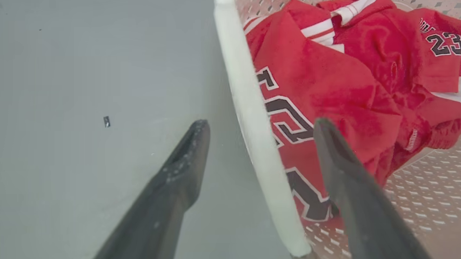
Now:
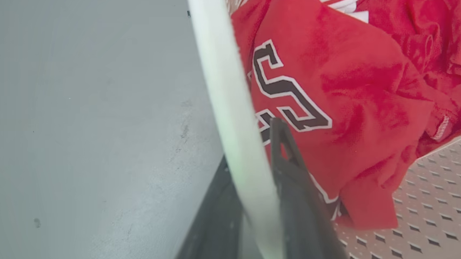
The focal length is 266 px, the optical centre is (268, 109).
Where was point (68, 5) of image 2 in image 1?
out of view
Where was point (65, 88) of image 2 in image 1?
out of view
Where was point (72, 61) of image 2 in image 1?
out of view
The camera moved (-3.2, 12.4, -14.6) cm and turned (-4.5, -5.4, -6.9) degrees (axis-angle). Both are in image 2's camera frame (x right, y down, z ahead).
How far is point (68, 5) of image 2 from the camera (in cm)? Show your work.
Match in image 1: out of view, so can't triangulate
Estimated depth ≈ 37.3 cm
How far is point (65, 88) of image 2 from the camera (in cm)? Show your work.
Match in image 1: out of view, so can't triangulate
Estimated depth ≈ 36.0 cm
